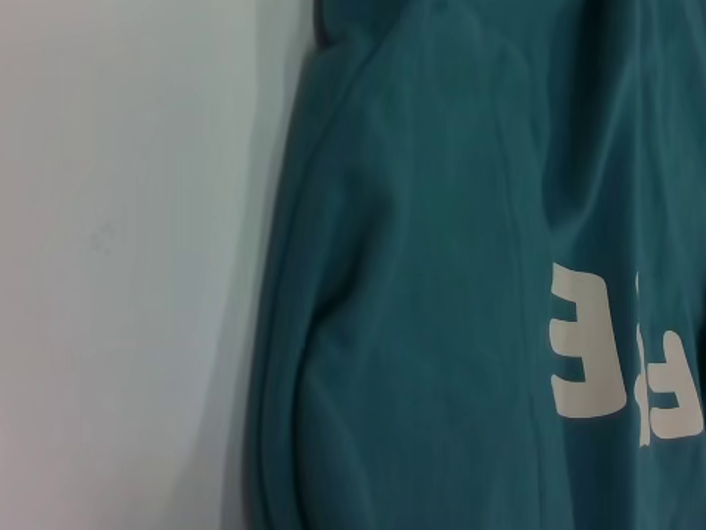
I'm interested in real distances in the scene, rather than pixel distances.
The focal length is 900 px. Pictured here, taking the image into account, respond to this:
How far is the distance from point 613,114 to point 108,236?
9.14 inches

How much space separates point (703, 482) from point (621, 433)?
0.102 meters

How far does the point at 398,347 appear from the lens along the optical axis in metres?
0.209

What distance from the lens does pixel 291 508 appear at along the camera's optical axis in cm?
18.1

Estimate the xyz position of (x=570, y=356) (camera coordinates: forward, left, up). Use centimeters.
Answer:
(31.7, -7.7, -3.2)

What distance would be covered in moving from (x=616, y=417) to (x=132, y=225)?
0.667ft

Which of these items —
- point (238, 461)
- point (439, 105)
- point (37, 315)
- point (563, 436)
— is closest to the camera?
point (37, 315)

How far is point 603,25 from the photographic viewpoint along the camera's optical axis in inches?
14.62

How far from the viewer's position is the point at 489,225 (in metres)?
0.262

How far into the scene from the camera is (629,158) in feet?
1.144

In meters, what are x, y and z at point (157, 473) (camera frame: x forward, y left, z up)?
(0.166, 0.035, -0.038)

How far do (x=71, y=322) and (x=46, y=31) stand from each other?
0.051 metres

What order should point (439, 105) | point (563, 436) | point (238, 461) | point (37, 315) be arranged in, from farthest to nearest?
point (563, 436)
point (439, 105)
point (238, 461)
point (37, 315)

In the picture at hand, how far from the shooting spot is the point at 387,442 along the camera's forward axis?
20.2 centimetres

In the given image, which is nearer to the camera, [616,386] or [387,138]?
[387,138]

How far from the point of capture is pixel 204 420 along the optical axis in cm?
17.7

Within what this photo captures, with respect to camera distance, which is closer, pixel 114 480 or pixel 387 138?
pixel 114 480

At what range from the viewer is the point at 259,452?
184mm

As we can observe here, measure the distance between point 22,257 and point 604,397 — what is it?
222 mm

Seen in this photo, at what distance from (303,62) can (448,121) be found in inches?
1.84

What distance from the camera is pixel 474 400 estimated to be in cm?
24.5

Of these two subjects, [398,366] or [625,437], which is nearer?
[398,366]

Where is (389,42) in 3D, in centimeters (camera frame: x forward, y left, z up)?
(21.7, -0.9, 5.4)
